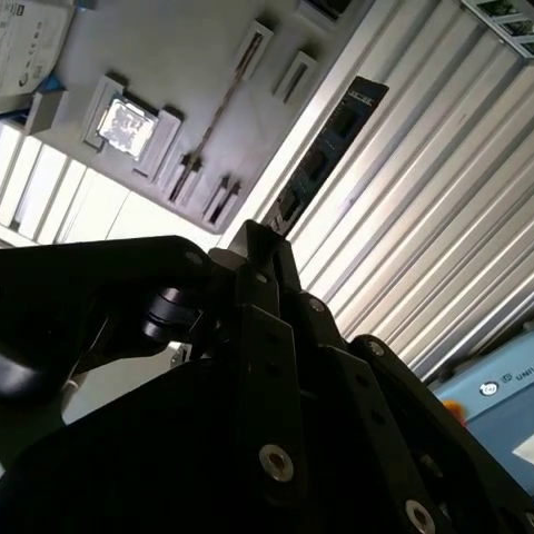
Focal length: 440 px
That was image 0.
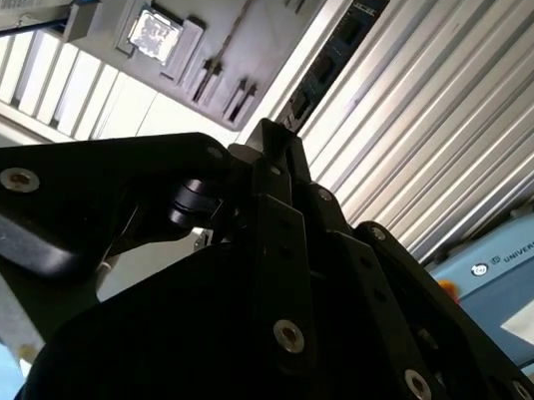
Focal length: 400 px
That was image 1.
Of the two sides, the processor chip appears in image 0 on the left.
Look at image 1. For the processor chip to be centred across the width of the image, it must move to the right.
